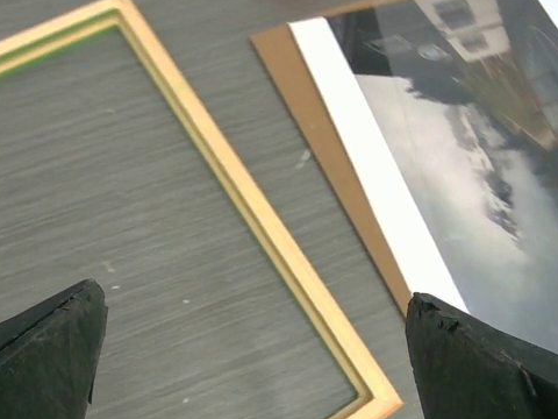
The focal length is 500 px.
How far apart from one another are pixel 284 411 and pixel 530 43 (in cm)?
42.6

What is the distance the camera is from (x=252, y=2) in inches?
19.92

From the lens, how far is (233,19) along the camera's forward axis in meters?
0.49

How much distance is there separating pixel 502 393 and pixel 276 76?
41.7cm

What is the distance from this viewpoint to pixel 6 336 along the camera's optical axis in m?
0.10

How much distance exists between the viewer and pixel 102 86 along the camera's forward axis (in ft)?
1.49

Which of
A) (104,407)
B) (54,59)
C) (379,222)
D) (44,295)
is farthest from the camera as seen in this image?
(54,59)

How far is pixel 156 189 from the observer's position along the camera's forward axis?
16.42 inches

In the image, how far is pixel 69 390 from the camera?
0.383ft

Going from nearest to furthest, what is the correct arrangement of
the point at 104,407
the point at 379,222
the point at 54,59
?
the point at 104,407 → the point at 379,222 → the point at 54,59

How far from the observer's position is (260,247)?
40.5 centimetres

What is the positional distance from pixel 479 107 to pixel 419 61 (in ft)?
0.24

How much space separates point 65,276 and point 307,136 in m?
0.23

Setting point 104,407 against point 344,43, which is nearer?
point 104,407

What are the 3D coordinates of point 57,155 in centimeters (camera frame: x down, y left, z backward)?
(-4.6, 18.8, -42.3)

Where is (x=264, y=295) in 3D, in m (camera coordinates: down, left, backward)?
(0.067, 0.011, -0.389)

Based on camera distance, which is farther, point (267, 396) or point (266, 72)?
point (266, 72)

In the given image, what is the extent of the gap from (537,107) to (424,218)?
168 mm

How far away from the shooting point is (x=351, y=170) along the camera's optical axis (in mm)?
439

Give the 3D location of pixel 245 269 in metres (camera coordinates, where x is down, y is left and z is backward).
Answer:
(0.048, 0.026, -0.396)

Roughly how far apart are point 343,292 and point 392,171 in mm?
118

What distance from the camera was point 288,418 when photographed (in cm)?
35.5
